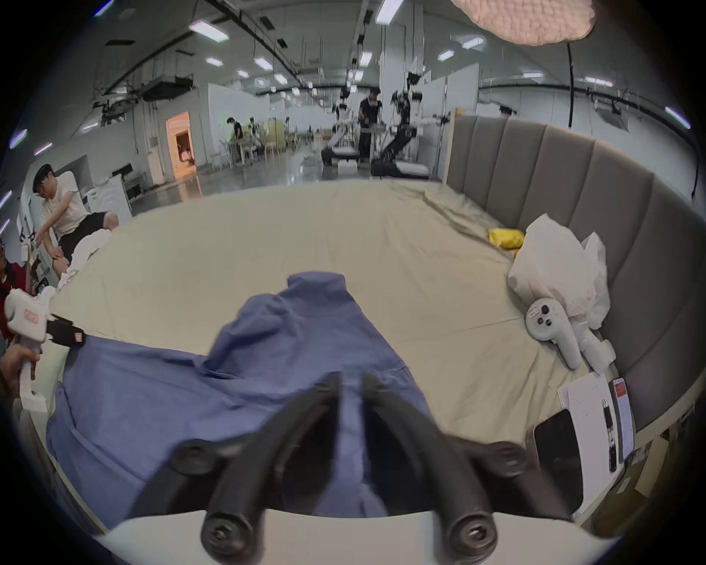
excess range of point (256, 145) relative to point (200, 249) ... 422.3 cm
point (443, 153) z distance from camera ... 246.6 cm
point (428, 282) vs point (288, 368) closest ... point (288, 368)
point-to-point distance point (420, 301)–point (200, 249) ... 46.8 cm
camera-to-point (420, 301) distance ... 29.2 cm
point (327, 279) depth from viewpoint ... 29.2 cm
